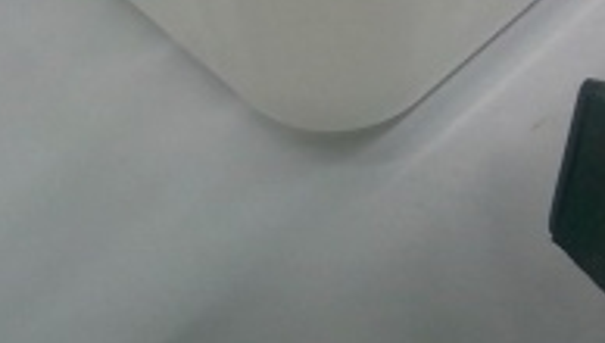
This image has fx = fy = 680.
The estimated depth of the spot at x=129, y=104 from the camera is 0.156 m.
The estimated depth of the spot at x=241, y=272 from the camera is 0.132 m.
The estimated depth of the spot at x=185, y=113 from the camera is 0.153 m.
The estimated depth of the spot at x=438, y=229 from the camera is 0.134 m.
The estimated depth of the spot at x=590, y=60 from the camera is 0.151 m.
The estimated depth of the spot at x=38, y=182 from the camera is 0.146 m.
